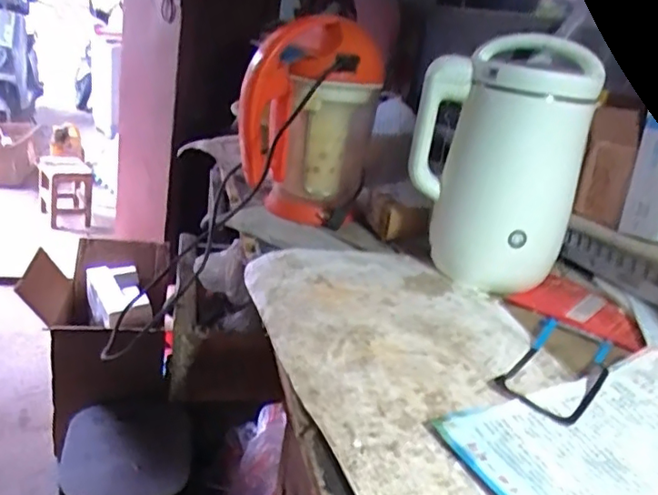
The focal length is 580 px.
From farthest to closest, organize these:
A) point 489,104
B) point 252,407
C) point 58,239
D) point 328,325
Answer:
point 58,239 → point 252,407 → point 489,104 → point 328,325

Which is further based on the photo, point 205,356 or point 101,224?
point 101,224

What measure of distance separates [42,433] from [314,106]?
1.161m

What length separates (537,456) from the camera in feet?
1.540

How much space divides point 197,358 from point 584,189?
0.621m

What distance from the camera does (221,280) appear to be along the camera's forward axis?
80.6 centimetres

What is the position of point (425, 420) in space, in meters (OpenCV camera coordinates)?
(0.081, 0.145, 0.486)

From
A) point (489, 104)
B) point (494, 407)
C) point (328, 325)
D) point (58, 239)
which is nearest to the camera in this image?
point (494, 407)

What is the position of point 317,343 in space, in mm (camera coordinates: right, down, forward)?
(-11, 95, 576)

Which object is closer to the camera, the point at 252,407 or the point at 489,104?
the point at 489,104

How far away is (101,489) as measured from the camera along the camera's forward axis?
3.743 feet

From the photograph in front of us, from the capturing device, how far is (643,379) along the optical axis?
0.552m

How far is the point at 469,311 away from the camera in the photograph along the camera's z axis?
69.1cm

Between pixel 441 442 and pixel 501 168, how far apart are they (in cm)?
34.4

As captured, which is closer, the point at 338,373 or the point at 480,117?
the point at 338,373

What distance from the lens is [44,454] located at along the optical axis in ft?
4.740

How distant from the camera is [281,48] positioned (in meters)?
0.837

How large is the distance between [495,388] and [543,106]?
1.027 ft

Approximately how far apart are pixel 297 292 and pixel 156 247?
99.1 centimetres

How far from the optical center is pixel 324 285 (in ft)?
2.252

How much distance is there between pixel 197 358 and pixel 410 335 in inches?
10.99

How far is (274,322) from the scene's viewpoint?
59.9 cm

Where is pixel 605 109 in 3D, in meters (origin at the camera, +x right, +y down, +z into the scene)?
(0.404, -0.201, 0.851)
